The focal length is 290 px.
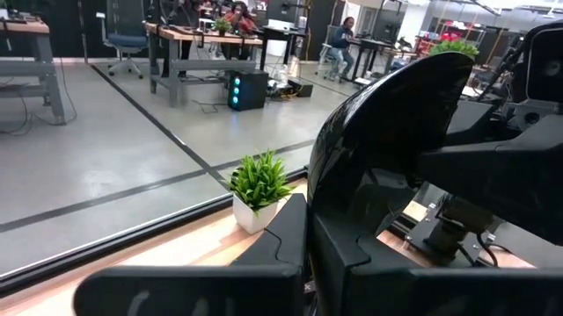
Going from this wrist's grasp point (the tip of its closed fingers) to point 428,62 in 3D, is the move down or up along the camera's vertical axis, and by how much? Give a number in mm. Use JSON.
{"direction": "up", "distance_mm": 56}

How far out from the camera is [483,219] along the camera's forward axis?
511 millimetres

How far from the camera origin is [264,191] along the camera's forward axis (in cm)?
52.8

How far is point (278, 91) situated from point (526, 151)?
463.5cm

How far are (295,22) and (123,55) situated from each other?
2939mm

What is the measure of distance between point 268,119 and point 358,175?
3.673 m

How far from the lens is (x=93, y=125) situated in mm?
2754

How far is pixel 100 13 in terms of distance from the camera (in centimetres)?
422.8

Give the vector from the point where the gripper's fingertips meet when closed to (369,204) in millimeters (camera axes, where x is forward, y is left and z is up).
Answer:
(23, -30, -1)

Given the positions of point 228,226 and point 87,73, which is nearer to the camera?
point 228,226

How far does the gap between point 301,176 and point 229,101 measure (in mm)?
3352

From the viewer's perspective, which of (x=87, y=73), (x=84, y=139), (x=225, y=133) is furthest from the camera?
(x=87, y=73)

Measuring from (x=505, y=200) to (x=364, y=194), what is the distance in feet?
0.244

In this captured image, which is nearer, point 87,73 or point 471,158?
point 471,158

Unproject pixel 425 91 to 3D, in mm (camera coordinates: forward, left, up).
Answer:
(116, -58, 28)

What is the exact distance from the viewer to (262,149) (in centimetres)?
294.4

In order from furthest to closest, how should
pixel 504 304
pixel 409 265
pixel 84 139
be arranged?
pixel 84 139, pixel 409 265, pixel 504 304

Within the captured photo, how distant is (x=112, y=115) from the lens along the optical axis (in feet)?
9.949

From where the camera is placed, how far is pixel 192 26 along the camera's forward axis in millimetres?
3524

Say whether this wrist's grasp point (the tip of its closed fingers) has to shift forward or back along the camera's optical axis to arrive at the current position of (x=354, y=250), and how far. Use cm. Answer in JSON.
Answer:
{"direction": "back", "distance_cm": 4.5}

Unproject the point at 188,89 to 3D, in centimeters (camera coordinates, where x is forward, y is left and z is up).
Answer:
(427.0, 142.3, 107.5)

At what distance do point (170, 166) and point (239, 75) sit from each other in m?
1.767

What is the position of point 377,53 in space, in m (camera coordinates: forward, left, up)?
(5.411, -1.801, 2.054)

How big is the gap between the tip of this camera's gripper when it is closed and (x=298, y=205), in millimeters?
18

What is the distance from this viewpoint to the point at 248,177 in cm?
53.3

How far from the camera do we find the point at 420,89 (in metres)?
0.114

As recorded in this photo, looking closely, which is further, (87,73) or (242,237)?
(87,73)
